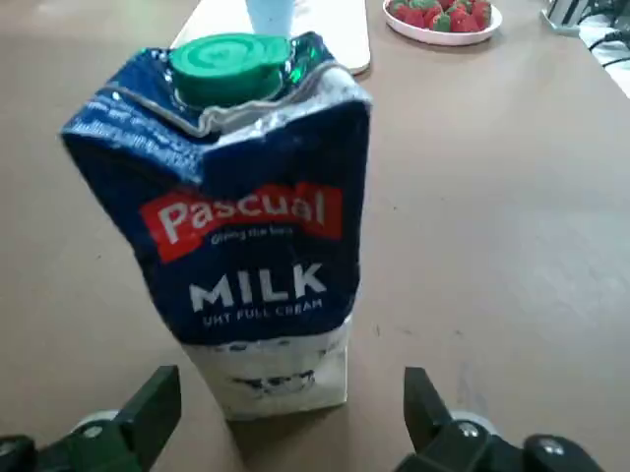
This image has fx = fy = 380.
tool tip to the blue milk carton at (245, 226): 7.5 centimeters.
